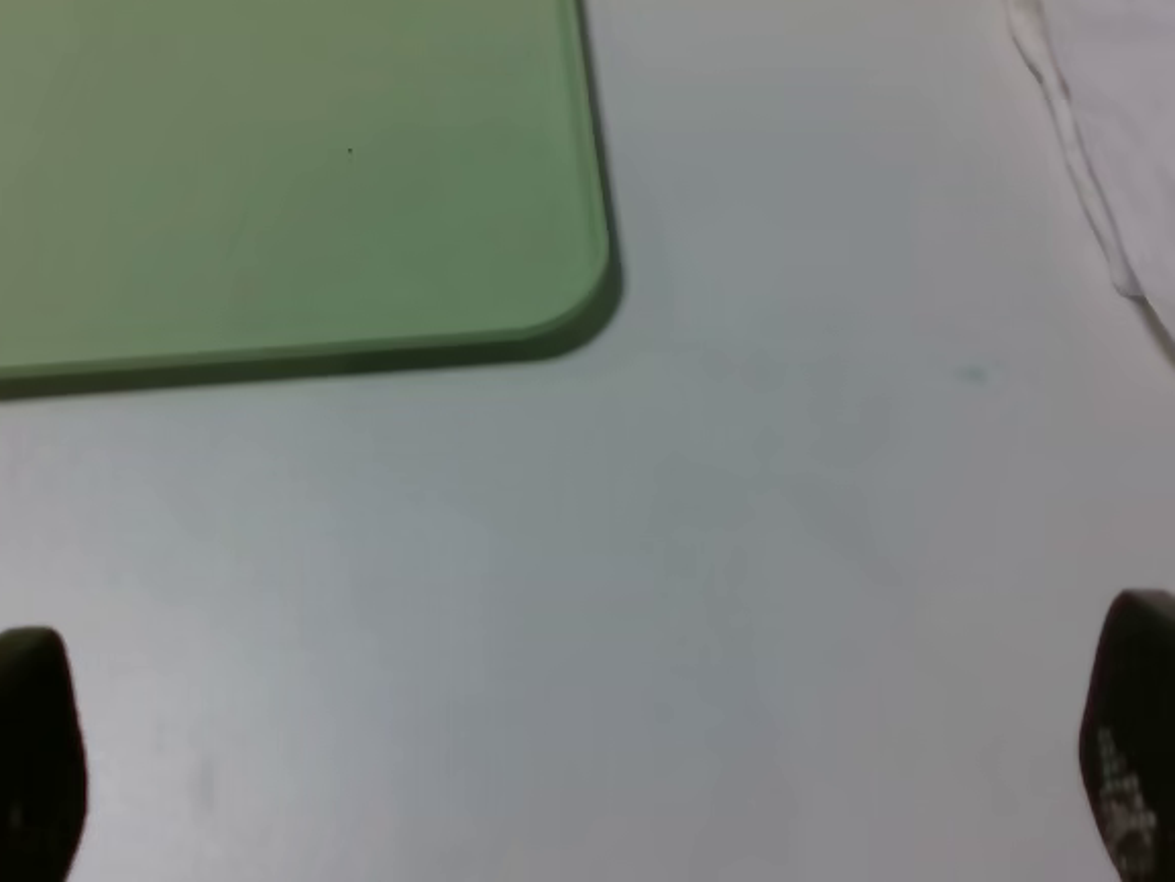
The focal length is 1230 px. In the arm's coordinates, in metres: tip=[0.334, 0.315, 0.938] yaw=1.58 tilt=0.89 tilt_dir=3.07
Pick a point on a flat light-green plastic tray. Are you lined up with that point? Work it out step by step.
Flat light-green plastic tray: pixel (241, 131)
Going straight down, the gripper lands: below the picture
Gap right in the picture ~ -0.082 m
Gap up in the picture ~ 0.254 m
Picture right, in the arm's axes = (cos(yaw), sin(yaw)) = (cos(1.58), sin(1.58)) = (-0.009, 1.000)
Picture up, in the arm's axes = (-sin(yaw), cos(yaw)) = (-1.000, -0.009)
Move = gap right * picture right + gap up * picture up = -0.082 * (-0.009, 1.000) + 0.254 * (-1.000, -0.009) = (-0.253, -0.084) m
Goal = tip + move = (0.334, 0.315) + (-0.253, -0.084) = (0.081, 0.231) m
Length of the move = sqrt((-0.253)**2 + (-0.084)**2) = 0.267 m
Lined up (within 0.02 m)? 0.267 >= 0.02, so no
